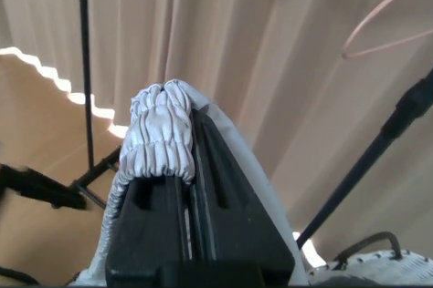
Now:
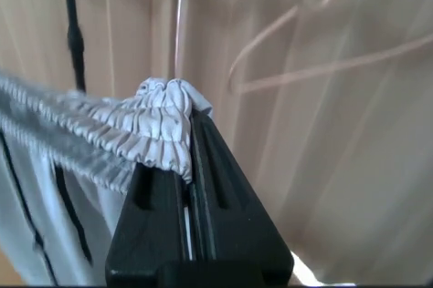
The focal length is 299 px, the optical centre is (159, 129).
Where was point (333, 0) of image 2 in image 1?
out of view
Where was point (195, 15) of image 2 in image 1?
out of view
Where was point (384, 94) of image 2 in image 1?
[351, 56]
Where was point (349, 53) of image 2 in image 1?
[324, 11]
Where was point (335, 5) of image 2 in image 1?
out of view
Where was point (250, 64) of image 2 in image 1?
[237, 13]
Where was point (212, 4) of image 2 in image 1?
out of view
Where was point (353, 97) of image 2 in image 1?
[325, 56]
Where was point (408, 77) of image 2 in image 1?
[374, 42]
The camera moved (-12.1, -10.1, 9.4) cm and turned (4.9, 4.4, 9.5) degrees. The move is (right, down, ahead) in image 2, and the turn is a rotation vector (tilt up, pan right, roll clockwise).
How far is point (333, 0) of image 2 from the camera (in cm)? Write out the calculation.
Same point in image 1: out of view, so can't triangulate
Depth ≈ 57.0 cm
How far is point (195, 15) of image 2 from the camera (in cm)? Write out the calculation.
Same point in image 1: out of view, so can't triangulate
Depth ≈ 68.2 cm
